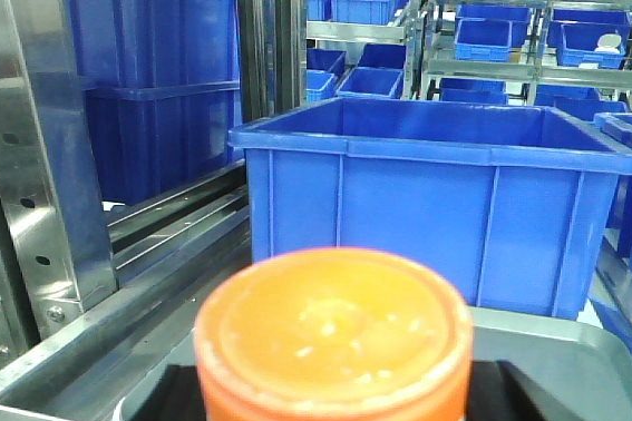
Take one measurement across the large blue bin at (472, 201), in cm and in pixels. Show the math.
Actual span ≈ 32.5 cm
Edge pixels: (246, 168), (606, 221)
Span in pixels = √((606 - 246)² + (221 - 168)²) = 364 px
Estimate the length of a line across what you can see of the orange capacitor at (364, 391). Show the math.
Actual span ≈ 4.1 cm
Edge pixels: (202, 391), (467, 391)
Span in pixels = 467 - 202 = 265 px
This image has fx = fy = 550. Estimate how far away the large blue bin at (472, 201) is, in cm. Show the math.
Depth = focal length · actual span / span in pixels = 550 · 32.5 / 364 = 49.1 cm
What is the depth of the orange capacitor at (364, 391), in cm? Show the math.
Depth = focal length · actual span / span in pixels = 550 · 4.1 / 265 = 8.5 cm
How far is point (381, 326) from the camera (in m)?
0.090
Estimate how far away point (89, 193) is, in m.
0.453
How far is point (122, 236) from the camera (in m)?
0.677
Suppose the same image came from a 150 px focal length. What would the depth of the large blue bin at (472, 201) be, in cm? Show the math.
Depth = focal length · actual span / span in pixels = 150 · 32.5 / 364 = 13.4 cm
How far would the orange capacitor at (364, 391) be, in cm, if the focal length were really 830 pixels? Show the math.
Depth = focal length · actual span / span in pixels = 830 · 4.1 / 265 = 12.8 cm
